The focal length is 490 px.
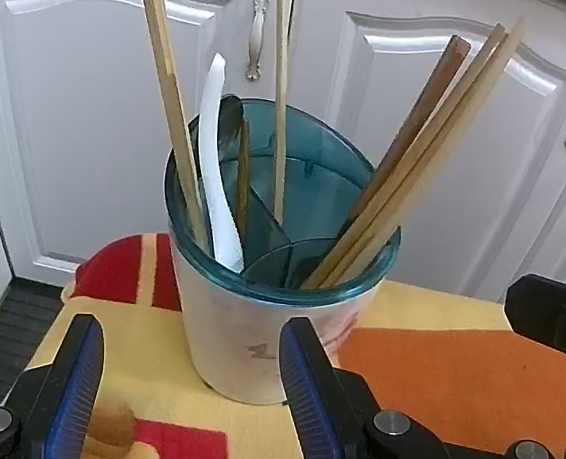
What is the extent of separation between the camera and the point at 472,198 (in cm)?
67.1

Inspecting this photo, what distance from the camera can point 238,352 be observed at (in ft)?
0.796

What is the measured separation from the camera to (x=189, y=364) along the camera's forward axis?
301mm

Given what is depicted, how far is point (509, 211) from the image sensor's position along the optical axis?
681 millimetres

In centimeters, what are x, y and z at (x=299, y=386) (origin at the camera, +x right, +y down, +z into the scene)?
(0.4, 3.4, 10.3)

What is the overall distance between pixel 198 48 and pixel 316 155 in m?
0.332

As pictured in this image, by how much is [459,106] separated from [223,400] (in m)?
0.213

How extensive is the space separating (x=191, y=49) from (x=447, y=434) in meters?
0.483

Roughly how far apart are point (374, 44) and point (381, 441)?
0.529m

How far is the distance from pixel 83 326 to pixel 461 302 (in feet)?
1.107

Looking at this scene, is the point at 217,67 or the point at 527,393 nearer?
the point at 217,67

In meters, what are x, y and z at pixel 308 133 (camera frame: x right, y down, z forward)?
(0.016, -0.056, 0.281)

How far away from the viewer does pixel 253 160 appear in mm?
280

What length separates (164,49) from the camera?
0.687 feet

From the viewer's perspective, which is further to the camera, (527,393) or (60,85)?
(60,85)

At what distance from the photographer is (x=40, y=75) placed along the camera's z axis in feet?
1.882

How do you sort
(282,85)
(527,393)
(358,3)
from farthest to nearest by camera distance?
(358,3) → (527,393) → (282,85)

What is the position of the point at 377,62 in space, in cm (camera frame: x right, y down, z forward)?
(11.7, -19.5, 55.1)

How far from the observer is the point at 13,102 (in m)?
0.601

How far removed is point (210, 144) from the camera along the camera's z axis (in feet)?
0.723

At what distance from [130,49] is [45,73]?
0.431ft

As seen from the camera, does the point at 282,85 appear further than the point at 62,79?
No

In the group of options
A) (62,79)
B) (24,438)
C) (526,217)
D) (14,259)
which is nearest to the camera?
(24,438)
